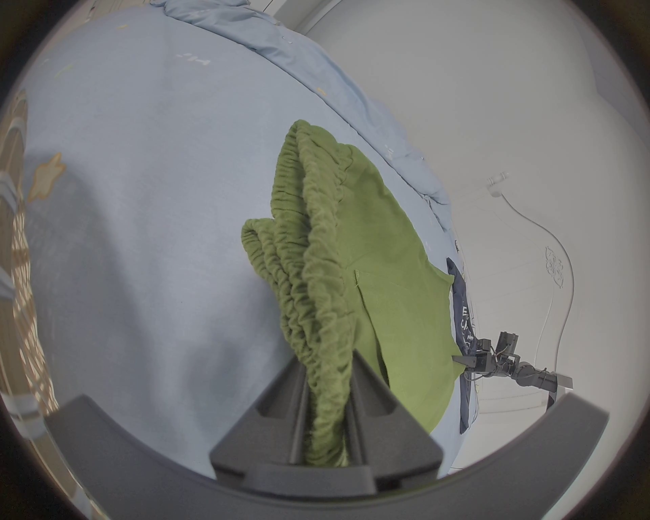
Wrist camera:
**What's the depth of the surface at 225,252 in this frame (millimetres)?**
102 mm.

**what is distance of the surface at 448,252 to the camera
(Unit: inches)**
27.1 in.

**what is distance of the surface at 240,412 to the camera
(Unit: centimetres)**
7.5 cm.

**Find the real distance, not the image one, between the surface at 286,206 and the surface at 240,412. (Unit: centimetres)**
11.8 cm.

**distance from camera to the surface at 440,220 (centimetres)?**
72.8 cm.

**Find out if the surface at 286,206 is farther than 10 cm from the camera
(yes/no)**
No.

